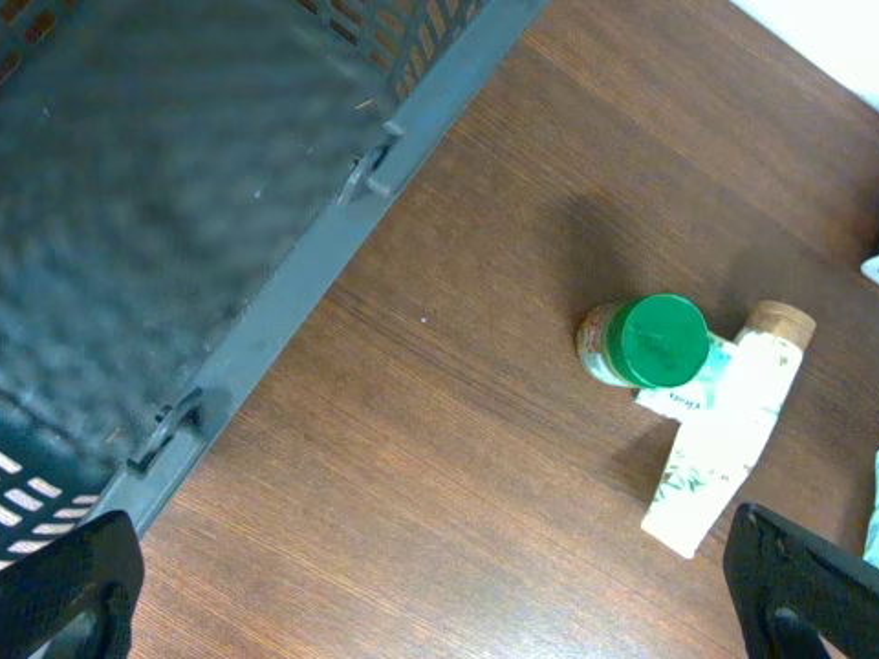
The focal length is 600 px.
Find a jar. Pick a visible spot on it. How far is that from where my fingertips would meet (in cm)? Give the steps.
Where the fingertips would meet: pixel (432, 541), depth ≈ 9.5 cm
Jar: pixel (641, 341), depth ≈ 40.5 cm
Forward = object depth − fingertip depth = 40.5 − 9.5 = 31.0 cm
Right of the fingertips ≈ 14.0 cm
Down from the fingertips ≈ -2.7 cm
Straight-line distance = √(forward² + right² + down²) = √(31.0² + 14.0² + (-2.7)²) = 34.1 cm
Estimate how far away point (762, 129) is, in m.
0.524
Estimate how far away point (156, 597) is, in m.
0.425
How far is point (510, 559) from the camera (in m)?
0.467
